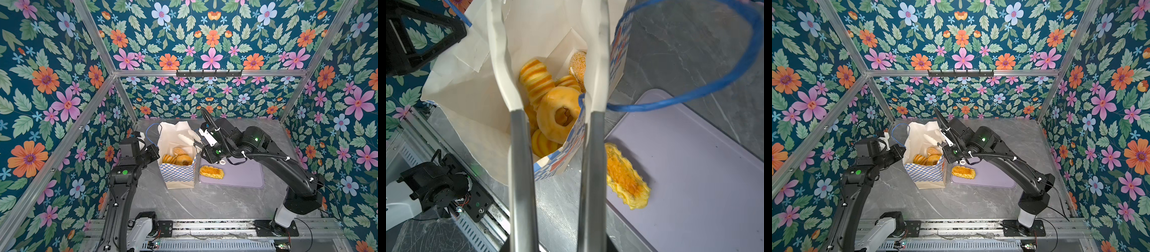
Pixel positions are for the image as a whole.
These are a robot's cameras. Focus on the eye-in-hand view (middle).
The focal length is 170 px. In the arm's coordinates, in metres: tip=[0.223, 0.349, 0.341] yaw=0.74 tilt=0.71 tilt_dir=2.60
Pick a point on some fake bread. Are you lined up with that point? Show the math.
Fake bread: pixel (555, 114)
Going straight down, the gripper lands at: (555, 231)
Offset right in the image ≈ -0.050 m
Offset up in the image ≈ 0.135 m
Image right, in the arm's axes = (cos(yaw), sin(yaw)) = (cos(0.74), sin(0.74)) = (0.738, 0.674)
Image up, in the arm's axes = (-sin(yaw), cos(yaw)) = (-0.674, 0.738)
Move = offset right × image right + offset up × image up = -0.050 × (0.738, 0.674) + 0.135 × (-0.674, 0.738) = (-0.128, 0.066) m
Target = tip + move = (0.223, 0.349) + (-0.128, 0.066) = (0.095, 0.415) m
Length of the move = √((-0.128)² + 0.066²) = 0.144 m
Lined up (within 0.02 m)? 0.144 ≥ 0.02, so no
